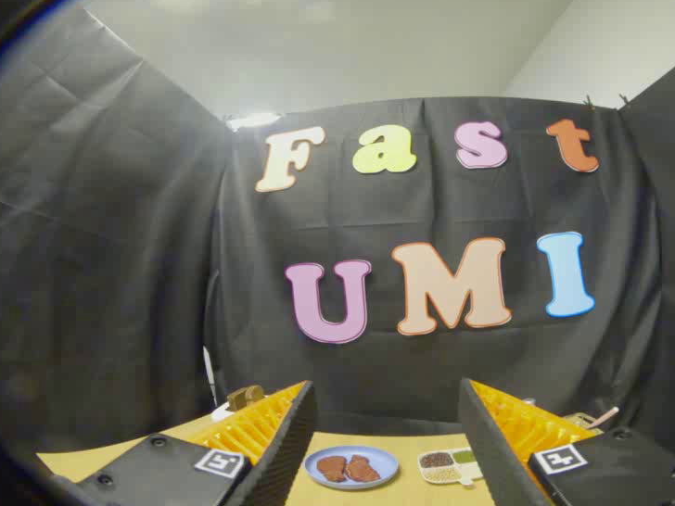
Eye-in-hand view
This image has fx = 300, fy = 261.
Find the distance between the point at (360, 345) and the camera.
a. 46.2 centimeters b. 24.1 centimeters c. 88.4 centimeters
c

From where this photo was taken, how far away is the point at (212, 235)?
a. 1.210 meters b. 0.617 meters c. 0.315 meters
a

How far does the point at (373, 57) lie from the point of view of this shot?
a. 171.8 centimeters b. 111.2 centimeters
a

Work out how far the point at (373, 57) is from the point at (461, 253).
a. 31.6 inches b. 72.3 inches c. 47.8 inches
b

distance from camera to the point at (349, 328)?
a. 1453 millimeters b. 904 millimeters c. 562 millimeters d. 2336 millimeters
b

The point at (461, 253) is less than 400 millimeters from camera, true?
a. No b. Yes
a

